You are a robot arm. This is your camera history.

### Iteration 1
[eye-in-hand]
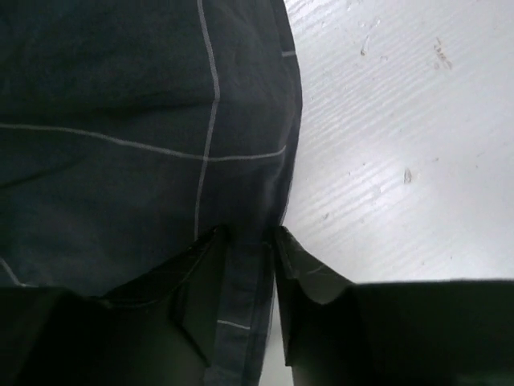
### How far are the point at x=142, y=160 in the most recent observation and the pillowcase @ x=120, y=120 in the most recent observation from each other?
0.7 inches


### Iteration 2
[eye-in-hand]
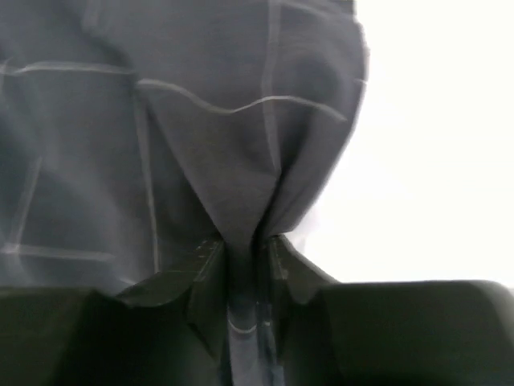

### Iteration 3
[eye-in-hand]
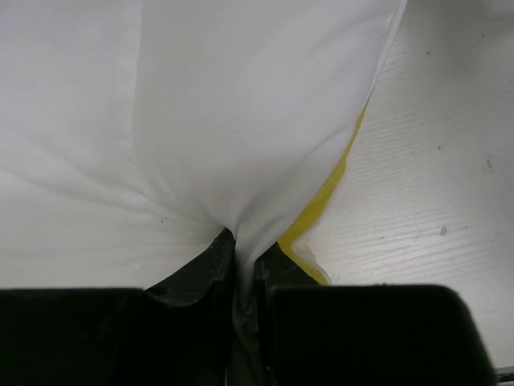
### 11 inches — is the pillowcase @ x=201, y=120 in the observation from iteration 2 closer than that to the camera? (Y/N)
Y

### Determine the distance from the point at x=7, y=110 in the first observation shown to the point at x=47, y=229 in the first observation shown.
2.0 inches

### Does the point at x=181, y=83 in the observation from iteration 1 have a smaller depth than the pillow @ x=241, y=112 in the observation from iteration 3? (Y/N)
Y

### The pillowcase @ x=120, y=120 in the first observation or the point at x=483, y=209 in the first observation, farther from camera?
the point at x=483, y=209 in the first observation

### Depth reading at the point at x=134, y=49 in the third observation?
8.8 inches

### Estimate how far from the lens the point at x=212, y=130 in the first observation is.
5.2 inches

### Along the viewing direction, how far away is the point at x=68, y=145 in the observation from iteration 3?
9.6 inches

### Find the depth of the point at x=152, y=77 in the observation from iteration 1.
4.9 inches

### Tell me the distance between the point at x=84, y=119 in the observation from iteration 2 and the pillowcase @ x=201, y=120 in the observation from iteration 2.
2.4 inches

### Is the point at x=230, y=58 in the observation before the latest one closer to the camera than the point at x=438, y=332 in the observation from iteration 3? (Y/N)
N

